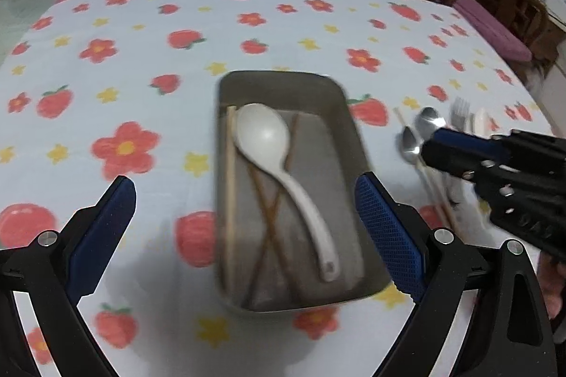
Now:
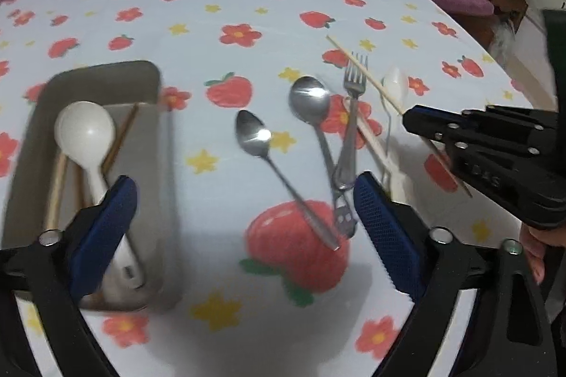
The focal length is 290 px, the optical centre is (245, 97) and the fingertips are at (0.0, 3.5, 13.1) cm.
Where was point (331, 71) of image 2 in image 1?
[437, 104]
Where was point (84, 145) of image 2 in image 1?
[262, 148]
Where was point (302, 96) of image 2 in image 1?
[427, 124]
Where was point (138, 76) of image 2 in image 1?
[314, 88]
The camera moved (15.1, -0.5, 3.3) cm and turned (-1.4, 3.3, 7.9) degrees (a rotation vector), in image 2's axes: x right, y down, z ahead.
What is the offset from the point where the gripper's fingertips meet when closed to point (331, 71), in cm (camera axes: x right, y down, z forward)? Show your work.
Same point in image 1: (437, 104)
Lens distortion: too large to triangulate
Depth by eye ≈ 33.5 cm
Right of the camera ≈ 10.2 cm
Down from the camera ≈ -3.1 cm
From the fingertips = (right, down, depth) - fingertips = (10.2, -3.1, 33.5) - (0.0, 3.5, 13.1) = (10.2, -6.6, 20.4) cm
Would closing now pinch that exact spot? no
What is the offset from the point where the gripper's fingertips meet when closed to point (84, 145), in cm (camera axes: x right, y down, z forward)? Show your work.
Same point in image 1: (262, 148)
Lens distortion: too large to triangulate
Depth by eye ≈ 22.7 cm
Right of the camera ≈ -14.4 cm
Down from the camera ≈ 4.3 cm
From the fingertips = (right, down, depth) - fingertips = (-14.4, 4.3, 22.7) - (0.0, 3.5, 13.1) = (-14.4, 0.8, 9.6) cm
Would closing now pinch that exact spot? no
